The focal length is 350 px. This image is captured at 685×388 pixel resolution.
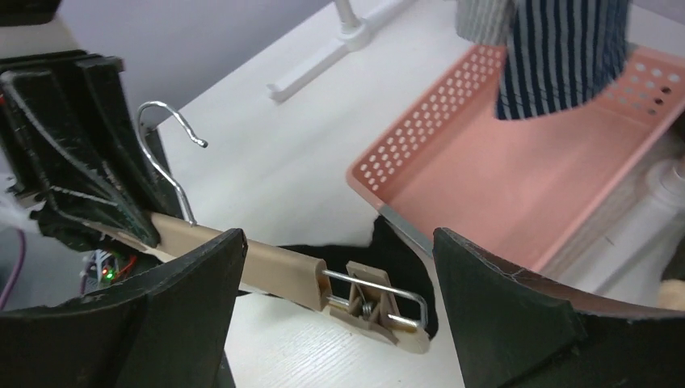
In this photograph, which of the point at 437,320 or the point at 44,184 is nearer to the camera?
the point at 44,184

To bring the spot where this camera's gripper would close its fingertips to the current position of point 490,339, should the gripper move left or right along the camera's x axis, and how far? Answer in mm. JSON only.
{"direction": "right", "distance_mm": 41}

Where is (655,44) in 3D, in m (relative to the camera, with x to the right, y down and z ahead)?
(0.387, -0.186, 0.427)

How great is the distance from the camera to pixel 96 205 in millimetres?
237

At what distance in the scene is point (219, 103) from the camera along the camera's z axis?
0.671 m

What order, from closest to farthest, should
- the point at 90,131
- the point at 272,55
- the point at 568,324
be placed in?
1. the point at 568,324
2. the point at 90,131
3. the point at 272,55

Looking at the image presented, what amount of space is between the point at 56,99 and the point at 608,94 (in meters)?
0.512

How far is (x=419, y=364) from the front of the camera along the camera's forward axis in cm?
35.5

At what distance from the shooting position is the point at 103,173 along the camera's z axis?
218mm

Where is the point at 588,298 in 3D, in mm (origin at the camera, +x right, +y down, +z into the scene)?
(54, 23, 76)

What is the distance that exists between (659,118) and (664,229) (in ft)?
0.403

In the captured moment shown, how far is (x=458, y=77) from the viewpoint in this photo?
0.426 meters

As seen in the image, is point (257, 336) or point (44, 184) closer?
point (44, 184)

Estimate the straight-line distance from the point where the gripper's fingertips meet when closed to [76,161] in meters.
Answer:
0.174

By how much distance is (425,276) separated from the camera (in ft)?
1.291

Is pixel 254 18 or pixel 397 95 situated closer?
pixel 397 95

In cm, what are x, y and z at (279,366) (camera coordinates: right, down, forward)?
(-7.1, 19.8, 40.2)

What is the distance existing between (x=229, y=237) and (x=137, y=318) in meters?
0.059

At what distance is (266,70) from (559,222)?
0.547 m

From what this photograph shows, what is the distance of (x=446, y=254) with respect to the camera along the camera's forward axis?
0.430ft

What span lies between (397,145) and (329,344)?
24.6 centimetres

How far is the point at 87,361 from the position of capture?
0.194 feet

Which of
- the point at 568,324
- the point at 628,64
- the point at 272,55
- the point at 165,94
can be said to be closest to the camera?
the point at 568,324

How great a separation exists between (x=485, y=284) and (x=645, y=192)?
1.176ft

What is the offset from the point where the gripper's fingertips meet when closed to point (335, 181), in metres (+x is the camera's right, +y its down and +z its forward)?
(-0.006, -0.036, 0.346)

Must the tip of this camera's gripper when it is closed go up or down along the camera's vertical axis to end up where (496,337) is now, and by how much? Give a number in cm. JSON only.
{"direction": "down", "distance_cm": 2.0}

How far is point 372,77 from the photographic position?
22.23 inches
